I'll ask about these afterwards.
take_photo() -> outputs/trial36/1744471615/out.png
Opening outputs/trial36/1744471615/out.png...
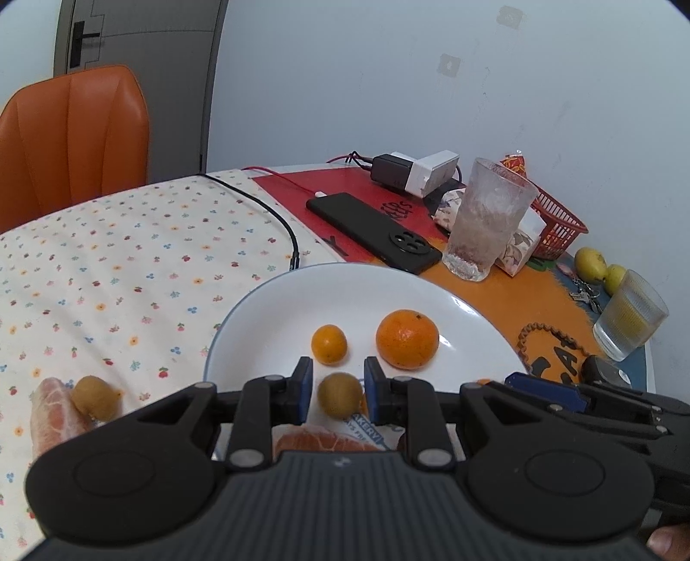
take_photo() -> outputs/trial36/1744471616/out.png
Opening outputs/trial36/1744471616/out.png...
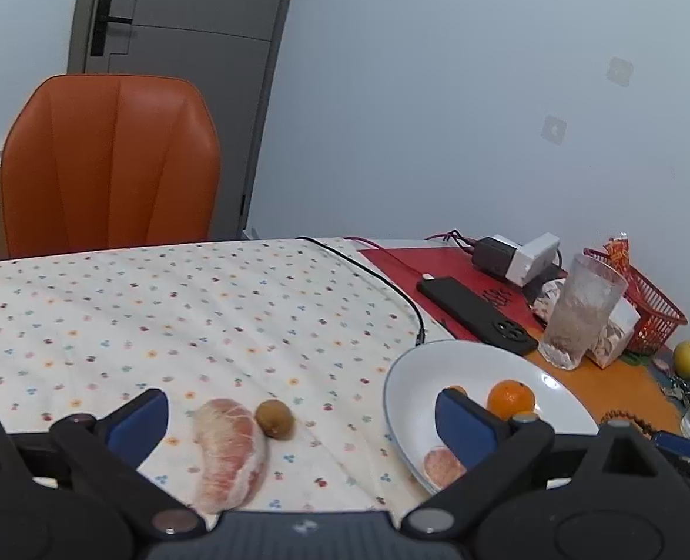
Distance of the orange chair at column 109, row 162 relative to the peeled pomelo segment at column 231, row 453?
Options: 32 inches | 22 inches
32 inches
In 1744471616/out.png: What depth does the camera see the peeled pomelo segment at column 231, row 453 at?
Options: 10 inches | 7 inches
10 inches
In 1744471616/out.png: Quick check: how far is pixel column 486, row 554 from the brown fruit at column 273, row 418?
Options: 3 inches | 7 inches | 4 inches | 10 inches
10 inches
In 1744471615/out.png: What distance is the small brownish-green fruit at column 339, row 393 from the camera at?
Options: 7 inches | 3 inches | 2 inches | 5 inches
7 inches
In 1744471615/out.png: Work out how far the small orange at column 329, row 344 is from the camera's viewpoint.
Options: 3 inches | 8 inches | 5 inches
8 inches
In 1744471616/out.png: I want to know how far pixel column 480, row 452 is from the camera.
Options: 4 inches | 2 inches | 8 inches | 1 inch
4 inches
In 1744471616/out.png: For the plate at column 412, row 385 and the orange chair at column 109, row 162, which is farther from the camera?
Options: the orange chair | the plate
the orange chair
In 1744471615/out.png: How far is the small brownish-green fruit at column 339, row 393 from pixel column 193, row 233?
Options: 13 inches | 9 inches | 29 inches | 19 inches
9 inches
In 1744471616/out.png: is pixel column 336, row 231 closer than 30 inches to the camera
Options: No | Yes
No
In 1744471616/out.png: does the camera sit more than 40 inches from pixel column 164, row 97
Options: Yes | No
No
